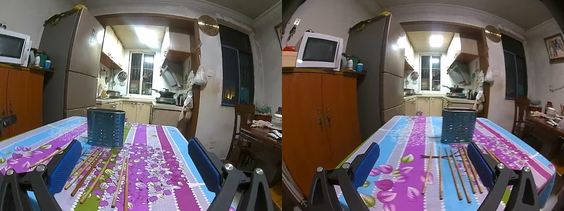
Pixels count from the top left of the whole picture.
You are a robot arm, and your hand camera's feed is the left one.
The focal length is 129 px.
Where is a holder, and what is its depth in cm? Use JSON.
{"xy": [105, 128], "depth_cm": 46.0}
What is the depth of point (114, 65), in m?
3.338
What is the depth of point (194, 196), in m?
0.216
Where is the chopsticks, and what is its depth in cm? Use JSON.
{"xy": [99, 176], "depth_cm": 27.9}
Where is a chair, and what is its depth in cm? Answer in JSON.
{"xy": [243, 117], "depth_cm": 140.6}
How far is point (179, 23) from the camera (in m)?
1.580
